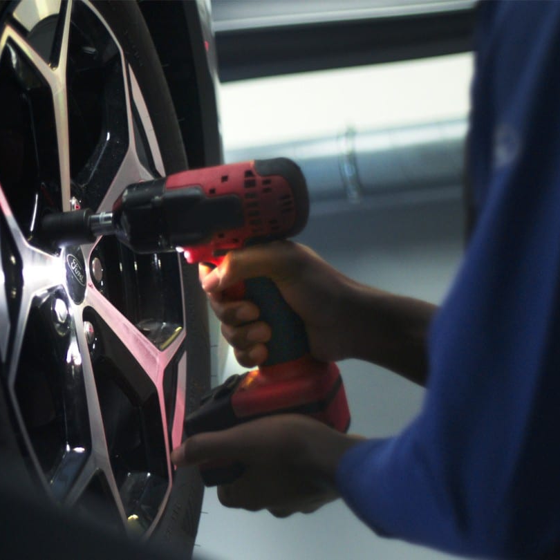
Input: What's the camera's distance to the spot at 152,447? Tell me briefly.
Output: 47.8 inches, roughly.
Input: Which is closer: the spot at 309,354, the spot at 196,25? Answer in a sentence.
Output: That would be the spot at 309,354.
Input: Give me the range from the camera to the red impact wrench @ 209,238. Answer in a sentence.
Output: The depth is 39.7 inches.
